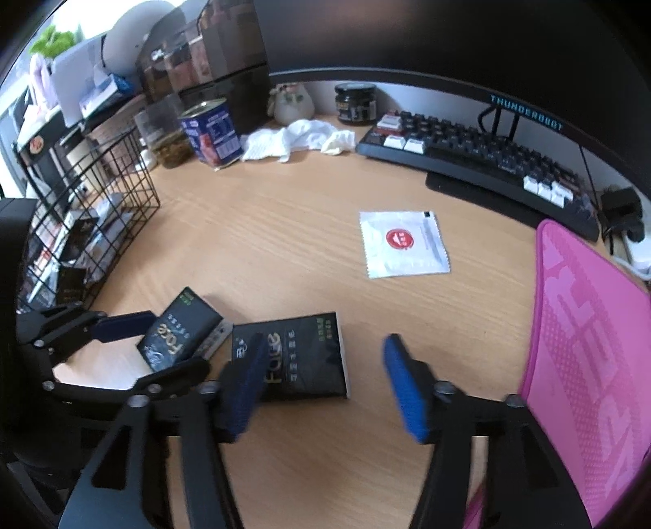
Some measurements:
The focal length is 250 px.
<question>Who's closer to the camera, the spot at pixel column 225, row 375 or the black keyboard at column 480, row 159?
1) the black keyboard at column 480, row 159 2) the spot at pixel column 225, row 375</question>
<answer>2</answer>
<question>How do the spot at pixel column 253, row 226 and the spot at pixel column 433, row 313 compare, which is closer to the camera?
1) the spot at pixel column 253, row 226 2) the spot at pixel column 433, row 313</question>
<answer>2</answer>
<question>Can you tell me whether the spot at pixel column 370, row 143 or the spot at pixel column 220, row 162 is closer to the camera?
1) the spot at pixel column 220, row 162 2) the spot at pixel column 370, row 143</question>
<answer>2</answer>
